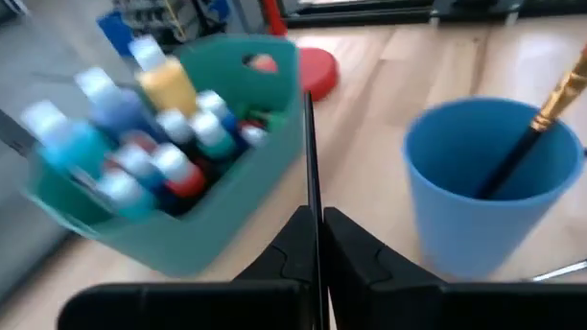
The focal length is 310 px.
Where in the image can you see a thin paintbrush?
(312, 167)

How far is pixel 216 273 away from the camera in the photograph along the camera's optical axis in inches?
12.05

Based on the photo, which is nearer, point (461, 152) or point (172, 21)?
point (461, 152)

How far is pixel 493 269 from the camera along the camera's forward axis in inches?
8.92

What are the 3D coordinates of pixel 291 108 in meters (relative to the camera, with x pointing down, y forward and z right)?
(-0.060, 0.337, -0.003)

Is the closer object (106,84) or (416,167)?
(416,167)

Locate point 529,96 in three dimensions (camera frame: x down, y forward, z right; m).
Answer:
(-0.080, 0.364, 0.277)

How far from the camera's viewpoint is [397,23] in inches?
22.27

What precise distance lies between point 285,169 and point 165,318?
0.34 meters

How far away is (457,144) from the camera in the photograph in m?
0.22

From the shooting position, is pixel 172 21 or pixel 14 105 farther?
pixel 14 105

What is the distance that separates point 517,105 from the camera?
0.611ft

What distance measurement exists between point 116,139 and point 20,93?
14.229 ft

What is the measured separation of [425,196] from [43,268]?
443mm

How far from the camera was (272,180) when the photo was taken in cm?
35.6

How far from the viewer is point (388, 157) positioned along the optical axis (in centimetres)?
35.5

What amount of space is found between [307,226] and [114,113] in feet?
0.94

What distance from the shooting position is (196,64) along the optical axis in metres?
0.42
